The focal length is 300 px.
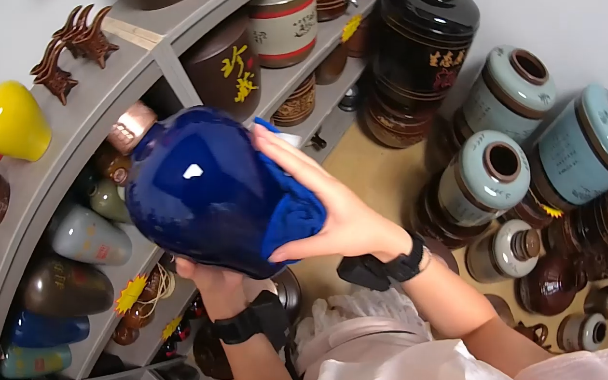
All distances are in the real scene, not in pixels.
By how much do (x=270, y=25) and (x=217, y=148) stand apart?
60.3 cm

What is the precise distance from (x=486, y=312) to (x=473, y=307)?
23mm

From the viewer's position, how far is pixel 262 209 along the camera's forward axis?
0.277 metres

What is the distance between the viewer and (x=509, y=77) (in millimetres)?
825

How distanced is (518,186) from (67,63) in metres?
1.187

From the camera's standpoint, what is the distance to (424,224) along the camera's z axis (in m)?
1.183

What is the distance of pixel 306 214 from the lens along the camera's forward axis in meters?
0.254

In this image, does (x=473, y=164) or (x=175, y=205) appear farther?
(x=473, y=164)

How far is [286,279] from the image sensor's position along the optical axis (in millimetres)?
1008

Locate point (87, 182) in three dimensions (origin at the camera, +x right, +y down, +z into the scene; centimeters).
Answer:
(-52.1, -1.5, 57.3)

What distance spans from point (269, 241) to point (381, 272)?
13.4cm

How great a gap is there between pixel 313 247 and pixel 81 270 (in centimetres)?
59.4

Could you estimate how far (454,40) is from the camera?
2.907 ft

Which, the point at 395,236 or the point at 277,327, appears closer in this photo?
the point at 395,236

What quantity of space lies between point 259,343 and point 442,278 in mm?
232

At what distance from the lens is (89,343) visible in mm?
591

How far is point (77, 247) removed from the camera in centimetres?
48.0

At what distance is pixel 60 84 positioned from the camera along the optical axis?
0.342m

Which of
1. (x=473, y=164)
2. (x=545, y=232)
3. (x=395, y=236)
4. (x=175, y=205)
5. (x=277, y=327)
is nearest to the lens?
(x=175, y=205)

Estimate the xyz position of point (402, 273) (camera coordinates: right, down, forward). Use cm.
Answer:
(10.2, 8.7, 28.9)

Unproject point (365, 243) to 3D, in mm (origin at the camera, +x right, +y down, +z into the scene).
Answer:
(57, 50, 272)

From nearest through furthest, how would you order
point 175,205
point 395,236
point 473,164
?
1. point 175,205
2. point 395,236
3. point 473,164

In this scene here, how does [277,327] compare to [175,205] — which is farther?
[277,327]
